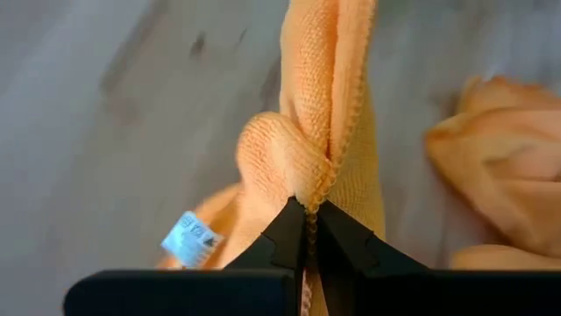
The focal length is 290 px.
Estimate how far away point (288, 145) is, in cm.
10.7
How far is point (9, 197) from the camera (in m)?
0.179
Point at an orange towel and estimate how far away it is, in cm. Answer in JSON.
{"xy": [493, 146], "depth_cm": 23.7}
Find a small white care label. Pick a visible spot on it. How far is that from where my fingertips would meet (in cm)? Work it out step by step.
Where the fingertips would meet: pixel (309, 210), depth ~ 11.0 cm
Small white care label: pixel (191, 240), depth ~ 13.8 cm
Ahead = object depth - fingertip depth = 13.8 - 11.0 = 2.8 cm
Right of the fingertips ~ -5.5 cm
Down from the fingertips ~ 2.0 cm
Total distance = sqrt(ahead**2 + right**2 + down**2) = sqrt(2.8**2 + (-5.5)**2 + 2.0**2) = 6.5 cm
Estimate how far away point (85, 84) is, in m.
0.202
